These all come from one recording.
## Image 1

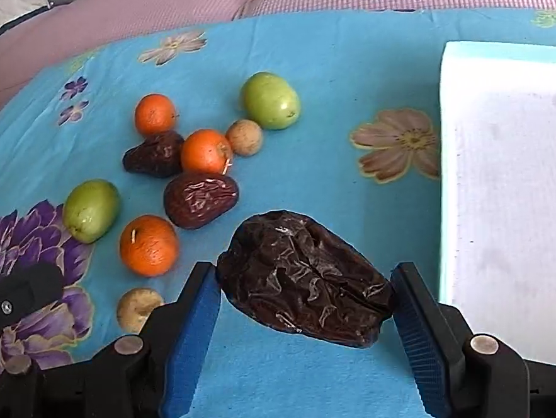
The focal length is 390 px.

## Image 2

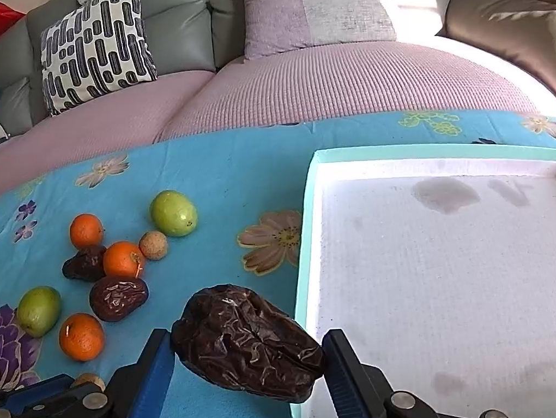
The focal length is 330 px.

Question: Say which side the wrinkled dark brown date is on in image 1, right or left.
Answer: left

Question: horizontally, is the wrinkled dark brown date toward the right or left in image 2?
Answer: left

